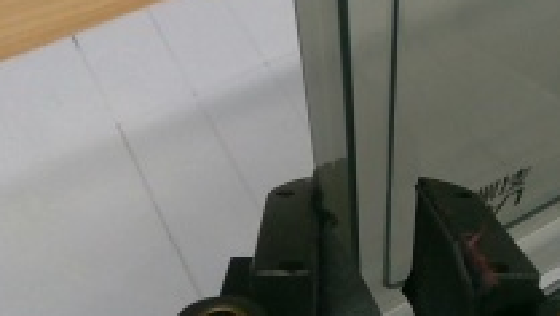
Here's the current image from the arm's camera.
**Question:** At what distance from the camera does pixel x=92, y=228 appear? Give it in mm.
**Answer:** about 196 mm

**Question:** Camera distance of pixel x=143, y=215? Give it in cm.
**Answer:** about 19.8 cm

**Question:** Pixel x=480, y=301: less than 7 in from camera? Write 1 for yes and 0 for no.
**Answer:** 1

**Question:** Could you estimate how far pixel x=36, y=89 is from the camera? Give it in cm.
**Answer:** about 22.7 cm

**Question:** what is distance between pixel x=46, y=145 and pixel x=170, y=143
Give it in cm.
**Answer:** about 4.4 cm

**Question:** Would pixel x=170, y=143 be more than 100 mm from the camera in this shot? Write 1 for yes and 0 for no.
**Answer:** 1

